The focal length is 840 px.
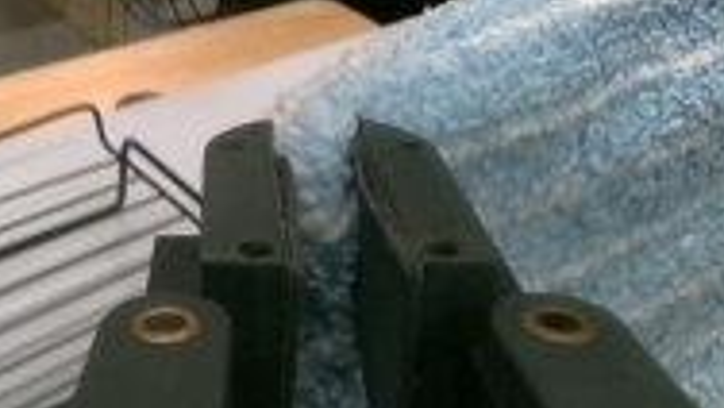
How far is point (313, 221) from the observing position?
98 millimetres

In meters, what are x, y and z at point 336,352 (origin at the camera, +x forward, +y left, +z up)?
(0.099, 0.003, -0.017)

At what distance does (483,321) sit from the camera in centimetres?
7.8

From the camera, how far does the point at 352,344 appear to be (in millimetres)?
99

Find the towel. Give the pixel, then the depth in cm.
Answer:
[606,128], 13.5 cm

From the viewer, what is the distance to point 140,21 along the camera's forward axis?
1812 millimetres

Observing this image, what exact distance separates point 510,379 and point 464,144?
0.173 feet

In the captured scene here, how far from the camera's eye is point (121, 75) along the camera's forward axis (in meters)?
0.568

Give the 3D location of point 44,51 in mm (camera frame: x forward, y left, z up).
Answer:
(1706, 683, 326)

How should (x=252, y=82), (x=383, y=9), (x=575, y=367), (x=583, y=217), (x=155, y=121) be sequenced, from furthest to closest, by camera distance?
(x=383, y=9) → (x=252, y=82) → (x=155, y=121) → (x=583, y=217) → (x=575, y=367)

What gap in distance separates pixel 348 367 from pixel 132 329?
35mm

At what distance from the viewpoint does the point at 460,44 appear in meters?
0.117

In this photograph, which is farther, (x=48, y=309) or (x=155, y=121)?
(x=155, y=121)

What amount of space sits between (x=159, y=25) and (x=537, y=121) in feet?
5.936

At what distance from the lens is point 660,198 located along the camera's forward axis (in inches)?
5.89

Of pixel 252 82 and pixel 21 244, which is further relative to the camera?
pixel 252 82

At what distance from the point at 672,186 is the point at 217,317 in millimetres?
101

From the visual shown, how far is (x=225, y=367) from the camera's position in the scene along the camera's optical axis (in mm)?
66
